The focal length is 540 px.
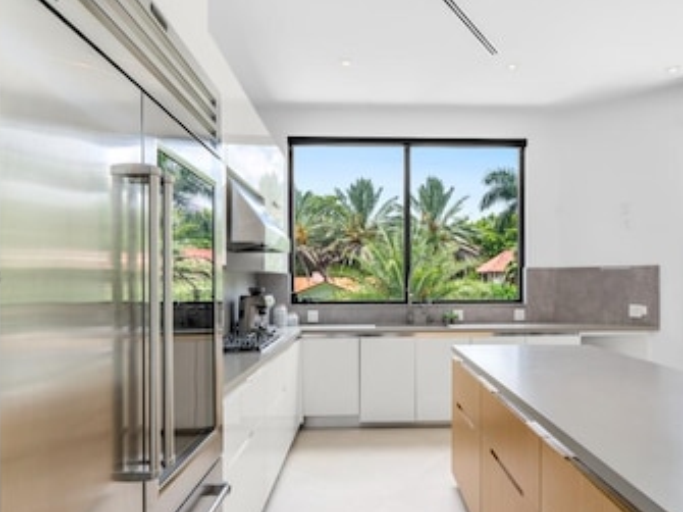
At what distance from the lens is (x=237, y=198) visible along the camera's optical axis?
2.88 meters

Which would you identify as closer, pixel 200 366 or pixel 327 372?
pixel 200 366

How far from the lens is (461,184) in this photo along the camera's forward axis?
5.14m

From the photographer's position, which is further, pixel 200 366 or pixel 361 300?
pixel 361 300

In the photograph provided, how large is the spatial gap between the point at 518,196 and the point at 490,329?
1.42m

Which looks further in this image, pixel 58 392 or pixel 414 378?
pixel 414 378

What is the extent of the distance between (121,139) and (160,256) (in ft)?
0.81

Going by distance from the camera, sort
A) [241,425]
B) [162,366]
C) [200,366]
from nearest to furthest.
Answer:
[162,366] → [200,366] → [241,425]

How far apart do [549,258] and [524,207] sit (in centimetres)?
54

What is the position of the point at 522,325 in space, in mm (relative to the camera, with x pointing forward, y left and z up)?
(4665, -1653, -635)

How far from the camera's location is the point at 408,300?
5.07 metres

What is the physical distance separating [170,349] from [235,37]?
9.72 ft

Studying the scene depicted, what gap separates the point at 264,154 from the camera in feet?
12.1

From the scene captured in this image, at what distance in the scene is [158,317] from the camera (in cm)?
117

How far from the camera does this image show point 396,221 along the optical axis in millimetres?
5149

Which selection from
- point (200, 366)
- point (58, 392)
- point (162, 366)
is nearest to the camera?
point (58, 392)

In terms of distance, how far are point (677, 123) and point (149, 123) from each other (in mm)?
4517

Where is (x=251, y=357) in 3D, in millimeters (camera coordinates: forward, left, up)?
(2785, 443, -531)

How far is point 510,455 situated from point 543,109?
3.92m

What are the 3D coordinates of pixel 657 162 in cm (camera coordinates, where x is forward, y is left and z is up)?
(438, -272, 80)

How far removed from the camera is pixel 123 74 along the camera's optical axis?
1.15m

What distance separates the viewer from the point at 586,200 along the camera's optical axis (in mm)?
4770

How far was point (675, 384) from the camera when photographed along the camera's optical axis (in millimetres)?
1838
